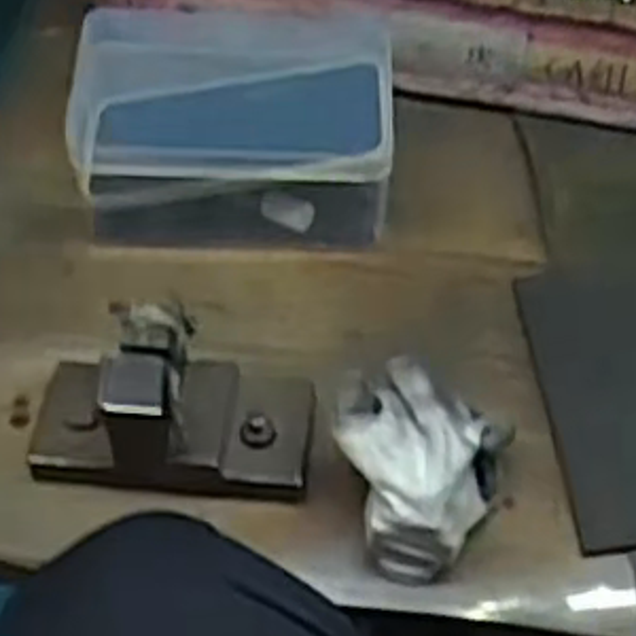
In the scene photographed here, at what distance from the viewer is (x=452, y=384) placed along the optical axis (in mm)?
677

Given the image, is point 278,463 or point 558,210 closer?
point 278,463

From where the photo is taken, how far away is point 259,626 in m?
0.50

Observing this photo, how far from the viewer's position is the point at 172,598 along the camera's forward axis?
0.50m

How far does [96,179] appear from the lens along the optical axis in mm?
701

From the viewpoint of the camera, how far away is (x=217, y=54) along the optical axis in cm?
76.4

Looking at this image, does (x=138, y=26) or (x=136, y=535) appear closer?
(x=136, y=535)

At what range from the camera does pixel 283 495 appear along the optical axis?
2.013ft

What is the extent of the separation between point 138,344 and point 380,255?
19.3 centimetres

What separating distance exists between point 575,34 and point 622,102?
61mm

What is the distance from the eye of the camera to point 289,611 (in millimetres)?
510

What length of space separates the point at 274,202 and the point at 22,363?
0.17m

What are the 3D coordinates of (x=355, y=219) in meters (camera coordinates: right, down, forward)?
(0.022, -0.058, 0.737)

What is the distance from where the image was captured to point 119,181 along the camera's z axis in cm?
70.1

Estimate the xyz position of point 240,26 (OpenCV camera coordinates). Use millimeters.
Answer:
(-47, -180, 781)

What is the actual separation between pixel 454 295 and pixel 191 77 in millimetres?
206

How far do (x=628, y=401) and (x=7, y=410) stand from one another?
34.4 centimetres

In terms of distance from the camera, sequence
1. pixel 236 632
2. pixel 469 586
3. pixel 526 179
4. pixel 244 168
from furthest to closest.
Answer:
pixel 526 179, pixel 244 168, pixel 469 586, pixel 236 632

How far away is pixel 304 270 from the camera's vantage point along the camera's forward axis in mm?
729

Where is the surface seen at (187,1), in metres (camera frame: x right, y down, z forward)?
(-0.081, -0.199, 0.798)

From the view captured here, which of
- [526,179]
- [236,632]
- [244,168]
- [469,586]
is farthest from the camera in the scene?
[526,179]

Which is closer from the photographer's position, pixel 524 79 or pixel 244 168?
pixel 244 168

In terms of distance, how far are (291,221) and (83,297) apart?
0.12 metres
